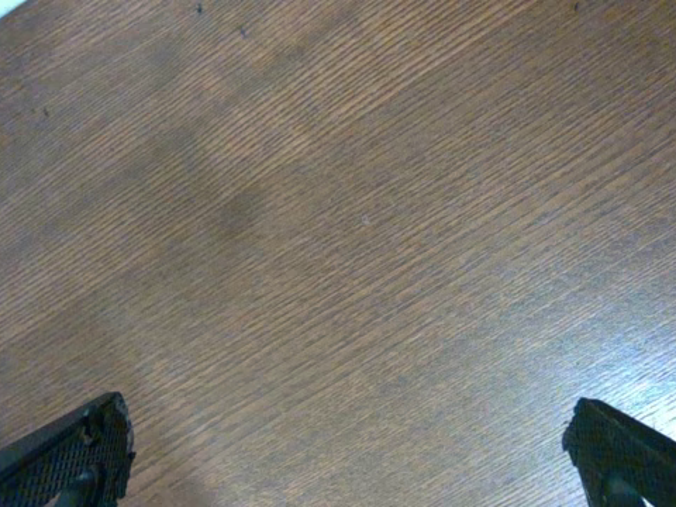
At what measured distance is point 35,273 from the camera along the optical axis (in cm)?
23.8

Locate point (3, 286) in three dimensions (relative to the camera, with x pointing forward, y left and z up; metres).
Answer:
(0.239, 0.173, -0.017)

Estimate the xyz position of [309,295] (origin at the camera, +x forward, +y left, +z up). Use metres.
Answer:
(0.224, 0.014, -0.020)

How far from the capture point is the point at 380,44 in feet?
0.733

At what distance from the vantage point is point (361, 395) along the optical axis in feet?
0.723

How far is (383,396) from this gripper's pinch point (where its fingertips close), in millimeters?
131

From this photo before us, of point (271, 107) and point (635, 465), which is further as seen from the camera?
point (271, 107)

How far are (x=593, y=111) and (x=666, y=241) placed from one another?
7.0 centimetres

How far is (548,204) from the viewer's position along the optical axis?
214mm

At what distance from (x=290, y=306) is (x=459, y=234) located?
0.089 meters

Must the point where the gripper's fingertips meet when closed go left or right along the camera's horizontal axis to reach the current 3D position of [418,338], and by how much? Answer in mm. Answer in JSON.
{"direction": "right", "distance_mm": 37}

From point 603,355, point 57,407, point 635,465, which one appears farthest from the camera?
point 57,407

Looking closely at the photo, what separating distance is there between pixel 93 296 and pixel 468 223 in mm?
191

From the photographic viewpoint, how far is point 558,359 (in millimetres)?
212

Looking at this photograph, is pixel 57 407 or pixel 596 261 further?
pixel 57 407

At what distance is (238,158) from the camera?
0.229 metres

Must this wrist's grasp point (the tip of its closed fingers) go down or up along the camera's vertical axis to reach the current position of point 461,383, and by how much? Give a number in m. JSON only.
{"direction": "down", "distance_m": 0.028}

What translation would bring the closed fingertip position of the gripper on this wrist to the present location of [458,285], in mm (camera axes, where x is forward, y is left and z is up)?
(122, -55, 19)

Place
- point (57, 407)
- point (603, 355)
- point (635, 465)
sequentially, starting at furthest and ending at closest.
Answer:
point (57, 407) → point (603, 355) → point (635, 465)

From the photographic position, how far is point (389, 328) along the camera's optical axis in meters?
0.220

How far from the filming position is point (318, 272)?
0.734 feet

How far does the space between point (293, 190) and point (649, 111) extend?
17.4 cm

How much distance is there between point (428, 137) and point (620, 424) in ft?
0.546

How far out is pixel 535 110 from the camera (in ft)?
0.707

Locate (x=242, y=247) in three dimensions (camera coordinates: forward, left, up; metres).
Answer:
(0.228, 0.047, 0.003)

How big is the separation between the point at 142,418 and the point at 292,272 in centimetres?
10.5

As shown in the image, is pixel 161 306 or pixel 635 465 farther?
pixel 161 306
